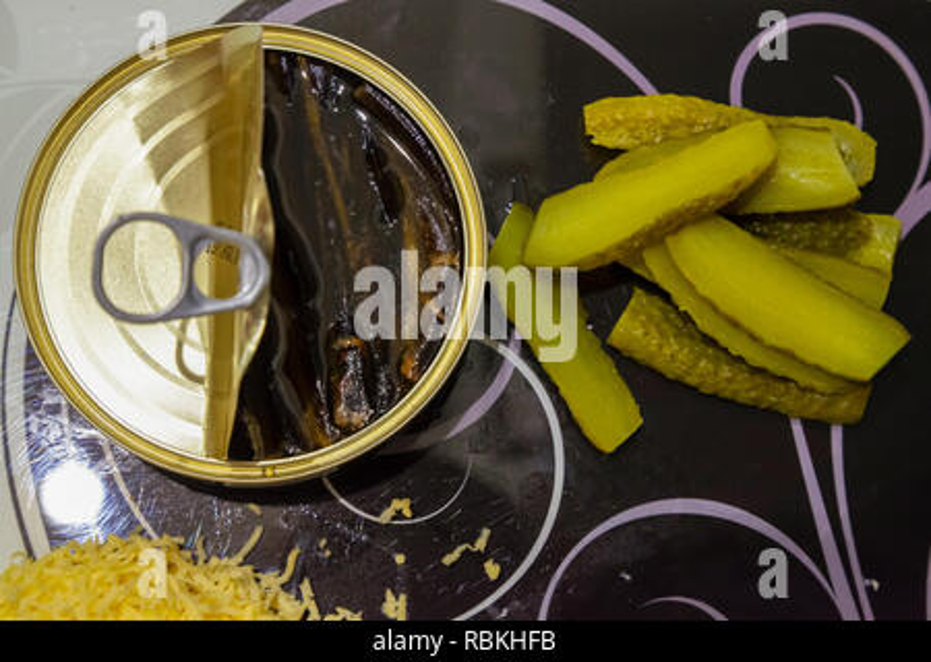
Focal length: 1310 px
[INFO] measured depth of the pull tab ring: 0.24 meters
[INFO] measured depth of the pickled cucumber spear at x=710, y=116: 0.31 meters
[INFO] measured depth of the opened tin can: 0.29 meters
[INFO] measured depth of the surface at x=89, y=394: 0.29 meters
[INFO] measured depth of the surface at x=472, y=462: 0.32 meters
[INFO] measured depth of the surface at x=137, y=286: 0.29 meters
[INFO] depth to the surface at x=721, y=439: 0.32 meters
